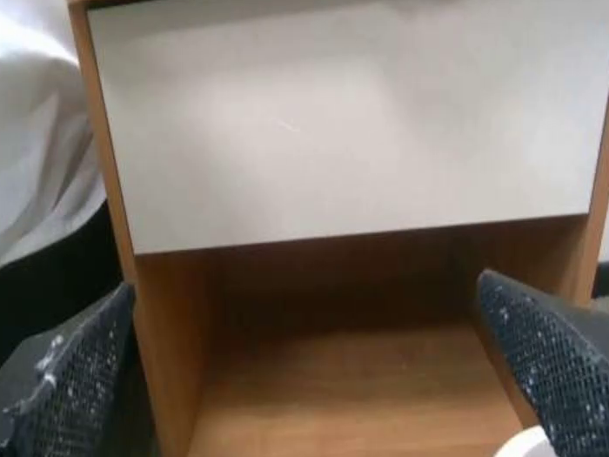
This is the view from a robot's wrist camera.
Can you see whether the spot at pixel (530, 302) or the spot at pixel (479, 190) is farther from the camera? Return JSON.
=> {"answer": "spot at pixel (479, 190)"}
How far is the spot at pixel (361, 303) from the table located at (343, 155), in cm? Round it. Return JSON.
=> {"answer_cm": 37}
What's the extra depth of the spot at pixel (361, 303) beyond the table located at (343, 155), in cm? Round it. Return JSON.
=> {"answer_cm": 34}
